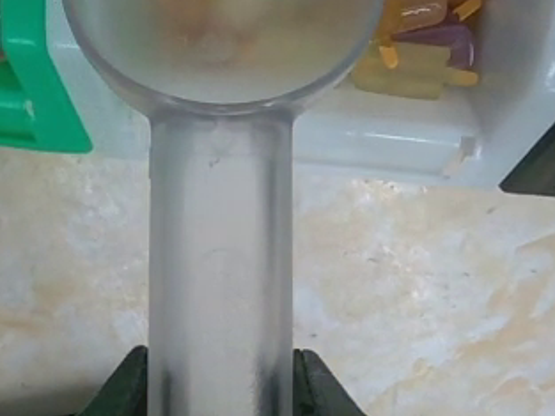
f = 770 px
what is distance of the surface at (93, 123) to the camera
8.3 inches
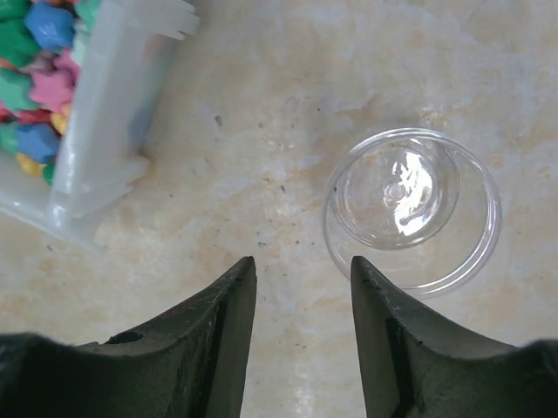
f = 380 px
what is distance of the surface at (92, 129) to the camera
6.5 inches
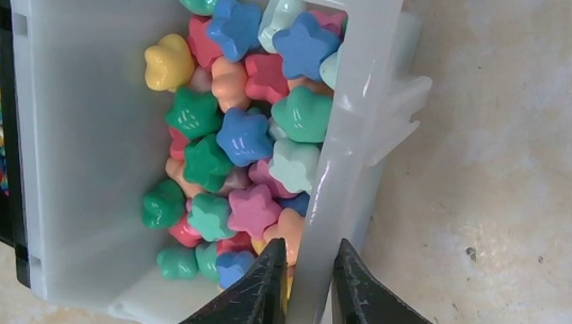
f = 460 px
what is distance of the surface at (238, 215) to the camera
7.8 inches
